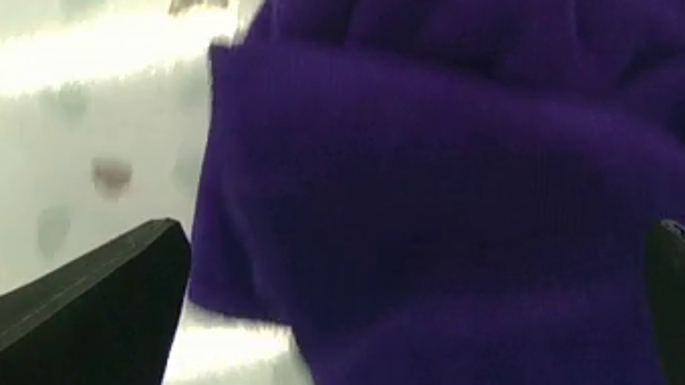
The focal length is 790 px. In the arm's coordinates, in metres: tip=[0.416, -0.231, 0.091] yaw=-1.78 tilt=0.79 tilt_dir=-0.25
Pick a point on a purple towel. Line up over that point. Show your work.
Purple towel: at (591, 31)
Spot straight below the gripper: (410, 207)
Error right in the image ≈ 0.042 m
Error up in the image ≈ 0.041 m
Image right, in the arm's axes = (cos(yaw), sin(yaw)) = (cos(-1.78), sin(-1.78)) = (-0.208, -0.978)
Image up, in the arm's axes = (-sin(yaw), cos(yaw)) = (0.978, -0.208)
Move = error right × image right + error up × image up = 0.042 × (-0.208, -0.978) + 0.041 × (0.978, -0.208) = (0.031, -0.050) m
Goal = tip + move = (0.416, -0.231) + (0.031, -0.050) = (0.447, -0.281) m
Distance to move = √(0.031² + (-0.050)²) = 0.059 m
Already lined up (within 0.02 m)? 0.059 ≥ 0.02, so no
